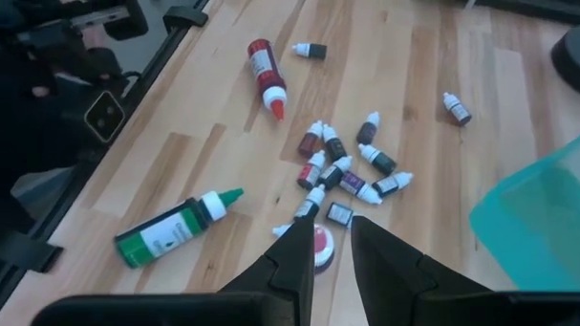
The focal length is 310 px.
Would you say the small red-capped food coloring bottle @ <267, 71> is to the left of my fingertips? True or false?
true
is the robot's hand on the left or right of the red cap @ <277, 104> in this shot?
right
